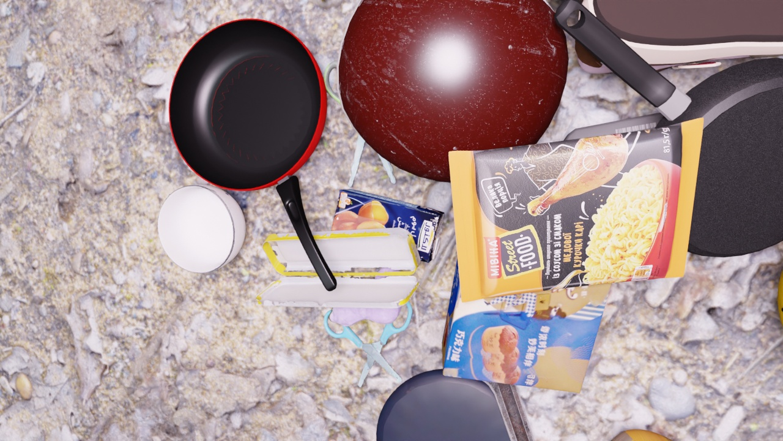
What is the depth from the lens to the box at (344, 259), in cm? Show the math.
Opposite edges: (267, 257), (419, 258)
Real span parallel to the image plane ≈ 18.2 cm
Span in the image = √((419 - 267)² + (258 - 257)²) = 152 px
Focal length ≈ 560 px
Depth = focal length · real span / span in the image = 560 · 18.2 / 152 = 67.1 cm
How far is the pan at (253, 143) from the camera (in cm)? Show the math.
Opposite edges: (218, 26), (333, 288)
Real span parallel to the image plane ≈ 35.0 cm
Span in the image = √((333 - 218)² + (288 - 26)²) = 286 px
Depth = focal length · real span / span in the image = 560 · 35.0 / 286 = 68.5 cm
